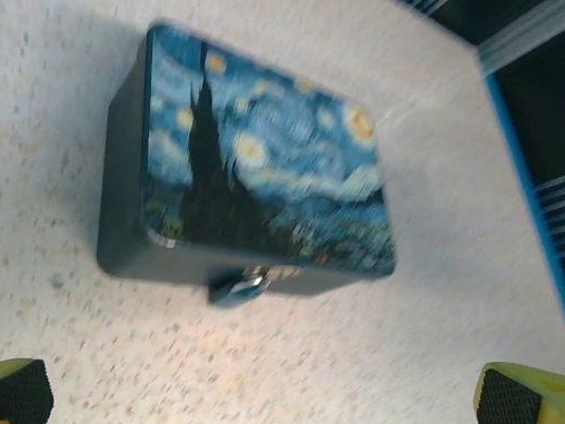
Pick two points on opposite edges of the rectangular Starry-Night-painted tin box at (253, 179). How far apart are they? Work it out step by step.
Actual span: about 15.0 cm
Edge pixels: (220, 303), (282, 73)
Span in the image = sqrt((282 - 220)^2 + (303 - 73)^2) = 238 px
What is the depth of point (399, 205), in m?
0.441
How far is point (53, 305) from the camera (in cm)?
22.4
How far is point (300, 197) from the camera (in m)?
0.248
